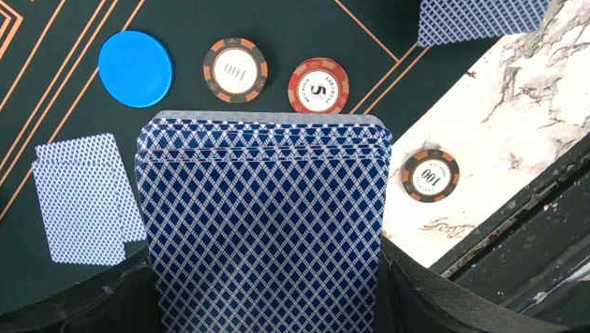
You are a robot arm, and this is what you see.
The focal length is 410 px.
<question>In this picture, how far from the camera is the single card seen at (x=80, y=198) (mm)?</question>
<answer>~311 mm</answer>
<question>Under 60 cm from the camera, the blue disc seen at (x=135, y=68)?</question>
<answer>yes</answer>
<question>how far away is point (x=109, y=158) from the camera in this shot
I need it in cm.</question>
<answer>~30.0 cm</answer>
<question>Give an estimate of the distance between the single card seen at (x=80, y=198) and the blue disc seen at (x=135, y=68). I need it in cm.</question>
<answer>~11.5 cm</answer>
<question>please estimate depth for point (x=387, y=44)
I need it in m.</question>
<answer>~0.269 m</answer>
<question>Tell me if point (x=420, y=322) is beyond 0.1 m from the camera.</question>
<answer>no</answer>
